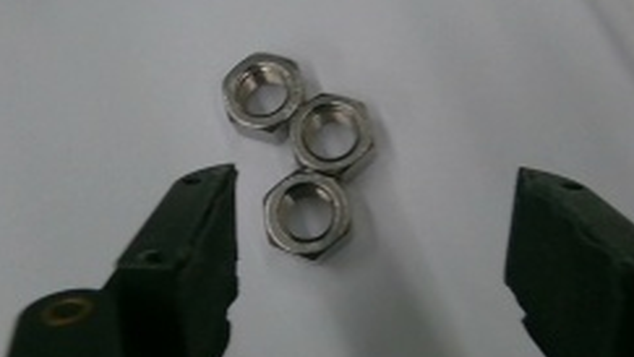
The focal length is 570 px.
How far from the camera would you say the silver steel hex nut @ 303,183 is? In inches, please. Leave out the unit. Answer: 5.9
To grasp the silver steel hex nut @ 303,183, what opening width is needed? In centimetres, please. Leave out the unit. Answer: 2.2
